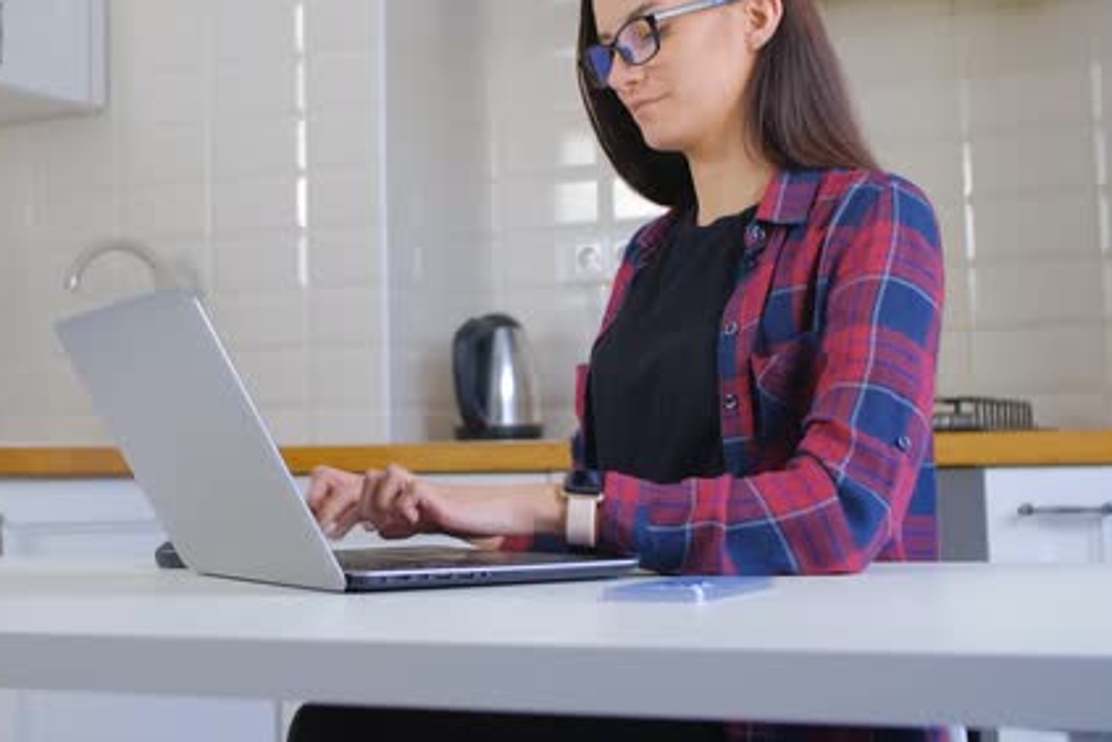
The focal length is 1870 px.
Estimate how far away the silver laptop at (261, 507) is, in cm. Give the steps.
Edges: (58, 323), (633, 569)
True size ≈ 41.6 cm
Apparent size = √((633 − 58)² + (569 − 323)²) = 625 px
Distance from the camera = focal length × true size ÷ apparent size = 1870 × 41.6 ÷ 625 = 124.5 cm
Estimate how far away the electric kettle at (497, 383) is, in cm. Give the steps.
Edges: (497, 312), (497, 439)
True size ≈ 22.9 cm
Apparent size = 439 − 312 = 127 px
Distance from the camera = focal length × true size ÷ apparent size = 1870 × 22.9 ÷ 127 = 337.2 cm
